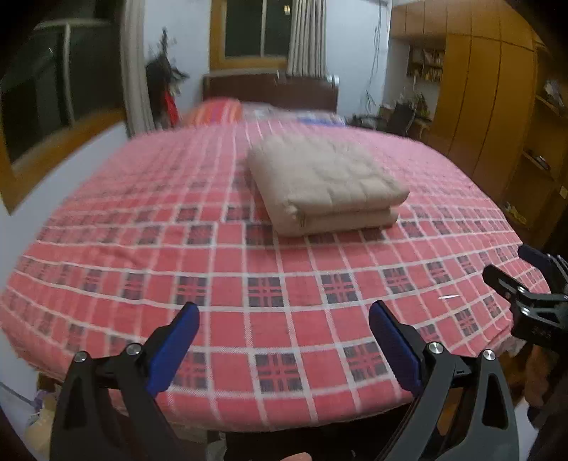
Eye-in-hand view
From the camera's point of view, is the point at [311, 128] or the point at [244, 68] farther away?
The point at [244, 68], I'd say.
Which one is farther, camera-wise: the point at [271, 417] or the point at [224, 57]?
The point at [224, 57] is more distant.
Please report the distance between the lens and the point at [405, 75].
Estimated at 219 cm.
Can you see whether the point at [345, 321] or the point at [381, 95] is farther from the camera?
the point at [381, 95]
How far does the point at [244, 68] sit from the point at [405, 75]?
roughly 237 cm
